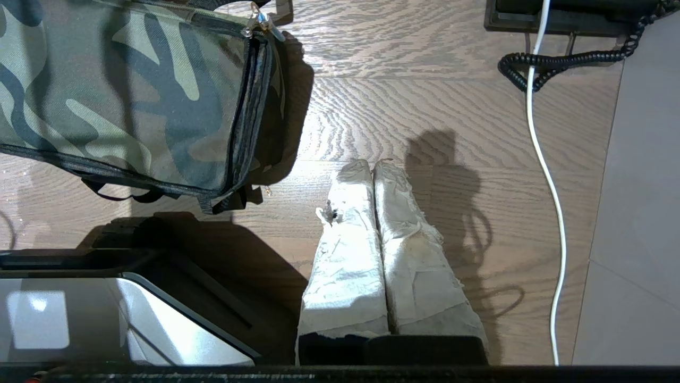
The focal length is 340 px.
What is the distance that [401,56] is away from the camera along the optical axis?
516mm

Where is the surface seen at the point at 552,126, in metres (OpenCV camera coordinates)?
(0.329, -0.104, 0.527)

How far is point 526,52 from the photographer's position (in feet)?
1.668

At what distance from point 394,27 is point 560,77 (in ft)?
0.860

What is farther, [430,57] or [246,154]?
[430,57]

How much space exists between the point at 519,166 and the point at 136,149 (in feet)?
1.758

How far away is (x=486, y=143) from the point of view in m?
0.535

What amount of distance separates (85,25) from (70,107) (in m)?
0.088

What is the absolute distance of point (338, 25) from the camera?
20.09 inches

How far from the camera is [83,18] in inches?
13.87

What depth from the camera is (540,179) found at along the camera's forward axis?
54.3cm

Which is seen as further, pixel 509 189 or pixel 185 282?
pixel 509 189

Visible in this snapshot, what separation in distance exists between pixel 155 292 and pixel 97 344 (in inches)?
3.53

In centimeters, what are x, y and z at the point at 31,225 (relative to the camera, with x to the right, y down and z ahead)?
(-54.0, 5.6, 59.3)

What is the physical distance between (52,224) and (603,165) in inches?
36.40

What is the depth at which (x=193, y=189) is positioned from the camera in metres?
0.392

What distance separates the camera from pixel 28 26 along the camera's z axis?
35.3cm

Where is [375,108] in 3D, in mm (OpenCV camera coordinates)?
(54, -132, 531)

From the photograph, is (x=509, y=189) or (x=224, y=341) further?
(x=509, y=189)

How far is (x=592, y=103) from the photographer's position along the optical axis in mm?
519

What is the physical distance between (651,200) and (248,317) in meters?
0.544
